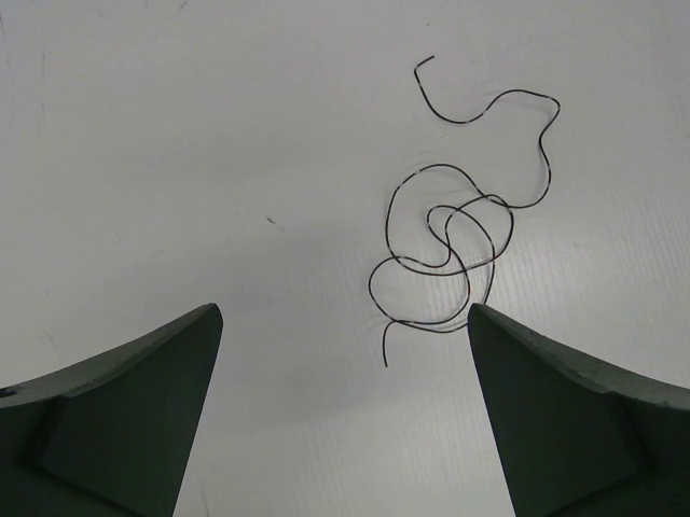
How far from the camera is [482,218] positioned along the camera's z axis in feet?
0.957

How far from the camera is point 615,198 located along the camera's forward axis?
28.5 centimetres

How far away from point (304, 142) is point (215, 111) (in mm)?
71

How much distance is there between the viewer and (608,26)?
0.290 m

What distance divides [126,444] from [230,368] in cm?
21.8

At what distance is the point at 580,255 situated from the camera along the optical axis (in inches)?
11.22

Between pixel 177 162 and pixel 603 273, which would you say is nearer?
pixel 603 273

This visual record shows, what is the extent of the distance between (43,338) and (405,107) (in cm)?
31.4

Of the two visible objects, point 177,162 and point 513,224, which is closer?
point 513,224

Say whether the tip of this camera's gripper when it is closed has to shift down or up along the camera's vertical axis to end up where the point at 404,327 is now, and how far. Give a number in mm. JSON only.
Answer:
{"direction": "down", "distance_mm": 24}

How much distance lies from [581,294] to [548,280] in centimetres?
2.5

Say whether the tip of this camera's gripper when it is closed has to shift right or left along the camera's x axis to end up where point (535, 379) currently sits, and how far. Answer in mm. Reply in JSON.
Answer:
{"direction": "right", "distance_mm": 48}

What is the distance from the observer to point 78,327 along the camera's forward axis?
0.313 m

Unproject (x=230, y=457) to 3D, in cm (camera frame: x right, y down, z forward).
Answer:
(-7.3, 13.4, 30.0)

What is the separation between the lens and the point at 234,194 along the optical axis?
308mm

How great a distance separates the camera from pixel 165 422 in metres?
0.108

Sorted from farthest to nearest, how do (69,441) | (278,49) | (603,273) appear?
(278,49), (603,273), (69,441)

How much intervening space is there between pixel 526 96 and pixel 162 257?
0.287 meters

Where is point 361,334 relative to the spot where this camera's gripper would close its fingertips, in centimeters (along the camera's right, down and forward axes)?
(2.1, 2.9, 14.6)

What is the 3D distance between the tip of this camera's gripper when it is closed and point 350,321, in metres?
0.149

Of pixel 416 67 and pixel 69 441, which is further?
pixel 416 67

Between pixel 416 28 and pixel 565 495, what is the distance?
12.24 inches

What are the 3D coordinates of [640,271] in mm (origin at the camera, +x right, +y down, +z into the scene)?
(211, 2, 281)

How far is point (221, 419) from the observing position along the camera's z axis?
302mm

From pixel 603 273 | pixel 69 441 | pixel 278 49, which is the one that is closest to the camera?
pixel 69 441

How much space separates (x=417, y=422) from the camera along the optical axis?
290mm

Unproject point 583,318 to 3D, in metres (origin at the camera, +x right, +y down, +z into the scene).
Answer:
(0.172, 0.033, 0.283)
